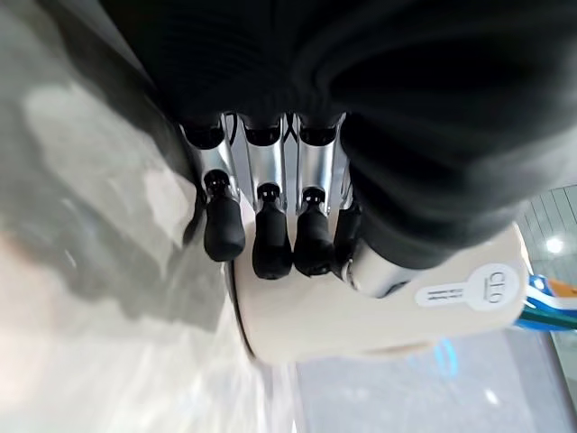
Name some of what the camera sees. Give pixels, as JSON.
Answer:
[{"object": "cup", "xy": [361, 316]}]

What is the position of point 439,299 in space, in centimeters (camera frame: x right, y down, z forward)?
(6.8, 3.0, 12.8)

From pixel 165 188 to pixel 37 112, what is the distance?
0.041m

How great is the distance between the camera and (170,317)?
8.1 cm

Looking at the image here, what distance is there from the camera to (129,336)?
0.208 feet

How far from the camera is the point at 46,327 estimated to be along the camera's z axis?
43 millimetres

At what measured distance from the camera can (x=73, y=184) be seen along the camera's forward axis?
0.167ft

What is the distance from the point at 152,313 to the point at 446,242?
0.075m

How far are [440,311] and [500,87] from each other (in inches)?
4.47

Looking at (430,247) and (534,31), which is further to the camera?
(430,247)

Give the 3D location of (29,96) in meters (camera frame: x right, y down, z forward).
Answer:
(-0.042, -0.022, 0.044)

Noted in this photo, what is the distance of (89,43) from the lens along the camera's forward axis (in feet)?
0.189

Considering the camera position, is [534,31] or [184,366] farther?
[184,366]

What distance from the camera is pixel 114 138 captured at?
0.209 ft

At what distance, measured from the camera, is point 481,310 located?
12.6 centimetres

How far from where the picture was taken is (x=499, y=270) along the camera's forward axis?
12.6cm

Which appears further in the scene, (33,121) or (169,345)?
(169,345)

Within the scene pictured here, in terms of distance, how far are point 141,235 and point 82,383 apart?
0.034 metres
